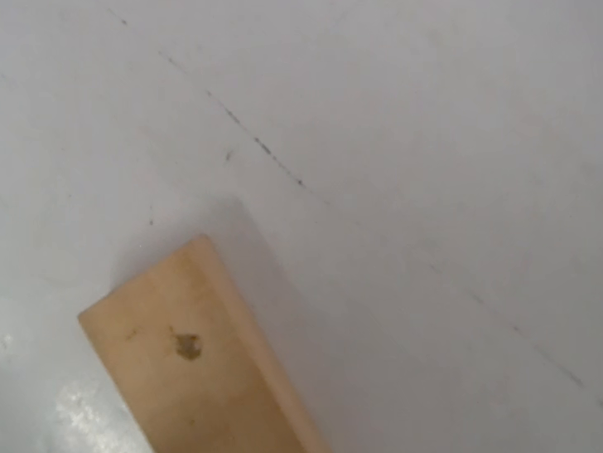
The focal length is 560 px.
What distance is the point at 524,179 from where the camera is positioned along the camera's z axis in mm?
104

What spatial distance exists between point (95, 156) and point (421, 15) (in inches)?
2.56

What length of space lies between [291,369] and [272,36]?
5.9 centimetres

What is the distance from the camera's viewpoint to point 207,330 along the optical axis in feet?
0.32

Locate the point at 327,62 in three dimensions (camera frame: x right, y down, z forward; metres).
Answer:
(0.004, -0.028, 0.103)

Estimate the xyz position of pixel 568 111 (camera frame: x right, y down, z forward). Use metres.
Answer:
(0.046, -0.019, 0.103)

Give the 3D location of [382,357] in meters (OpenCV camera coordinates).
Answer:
(0.015, 0.023, 0.109)

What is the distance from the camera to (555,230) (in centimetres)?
10.5

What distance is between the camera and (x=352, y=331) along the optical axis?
109 mm

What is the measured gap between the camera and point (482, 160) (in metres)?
0.10

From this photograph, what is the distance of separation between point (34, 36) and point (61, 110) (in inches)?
0.56

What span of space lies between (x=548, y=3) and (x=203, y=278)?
74 mm

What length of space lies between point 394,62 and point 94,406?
0.09 meters

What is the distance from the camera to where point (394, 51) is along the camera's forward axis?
10.3 cm

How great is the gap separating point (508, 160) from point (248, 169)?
0.154ft

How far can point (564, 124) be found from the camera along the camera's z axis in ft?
0.34

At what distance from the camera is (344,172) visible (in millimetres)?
105

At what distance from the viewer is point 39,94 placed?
105 millimetres
